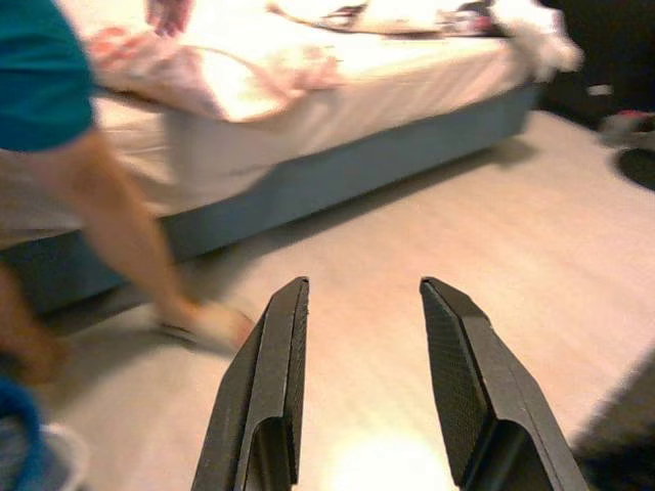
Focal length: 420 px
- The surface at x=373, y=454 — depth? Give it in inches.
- Approximately 29.9 inches
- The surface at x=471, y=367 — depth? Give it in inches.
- Approximately 3.1 inches
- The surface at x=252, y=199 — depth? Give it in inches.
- Approximately 38.4 inches
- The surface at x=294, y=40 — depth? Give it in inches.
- Approximately 33.6 inches
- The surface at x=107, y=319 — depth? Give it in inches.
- Approximately 37.5 inches
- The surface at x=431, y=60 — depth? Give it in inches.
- Approximately 42.5 inches
